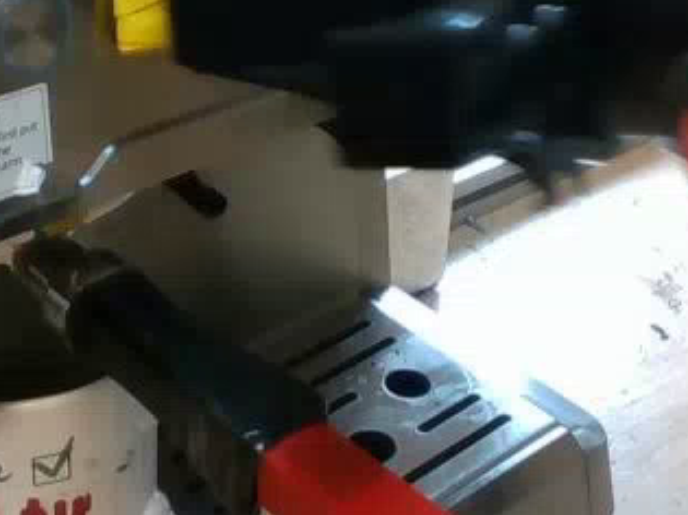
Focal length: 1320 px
How far away does the holder near x=191, y=391 sit from the point where this was shot?
Answer: approx. 29.5 centimetres
Seen from the camera, which is farther off, the spot at x=437, y=444 or the spot at x=90, y=164?
Answer: the spot at x=437, y=444
How far back from the lens is the spot at x=287, y=500?
Answer: approx. 27.8 centimetres
Estimate depth: the spot at x=627, y=42.
Answer: approx. 25.9 centimetres
What is the depth value of the spot at x=571, y=319?
Answer: approx. 66.6 centimetres
For the spot at x=62, y=195 and the spot at x=29, y=450, which is farther from the camera?
Answer: the spot at x=29, y=450
How far would I have to move to get from the spot at x=627, y=42 to the holder near x=191, y=391 in a straight line?
Answer: approx. 12.0 centimetres
